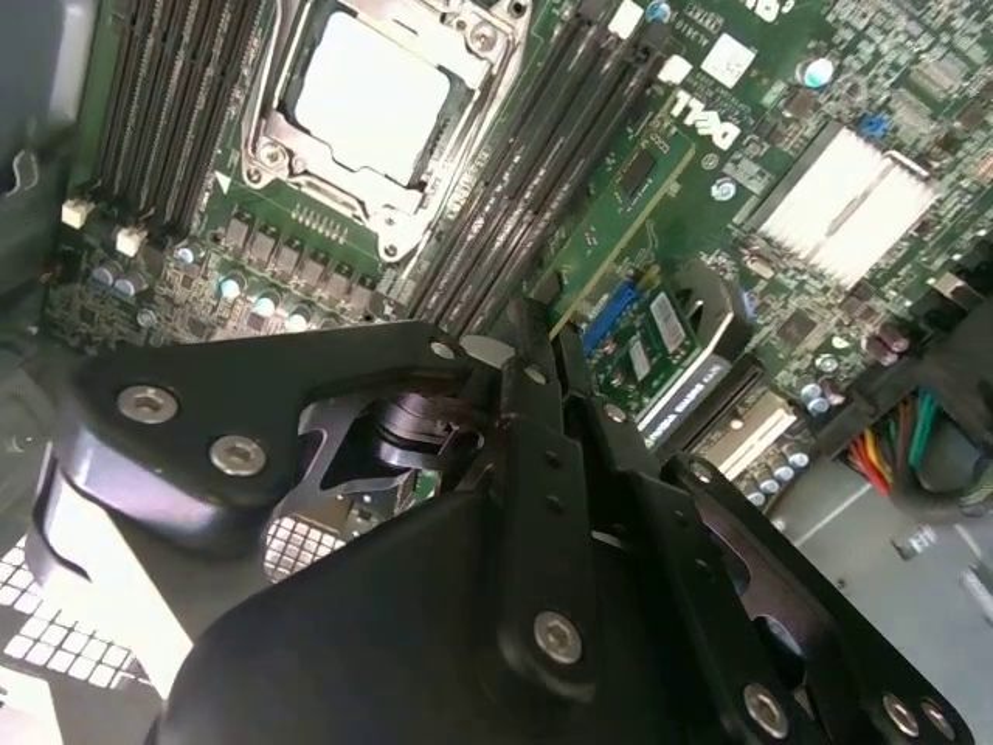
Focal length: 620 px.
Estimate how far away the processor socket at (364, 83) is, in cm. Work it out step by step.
True size ~ 7.0 cm
Edge pixels: (287, 41), (478, 145)
Size in the image = sqrt((478 - 287)**2 + (145 - 41)**2) = 217 px
Distance from the camera = focal length * true size / size in the image = 620 * 7.0 / 217 = 20.0 cm
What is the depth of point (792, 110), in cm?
20.1
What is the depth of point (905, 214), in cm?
20.7
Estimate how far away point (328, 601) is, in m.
0.065
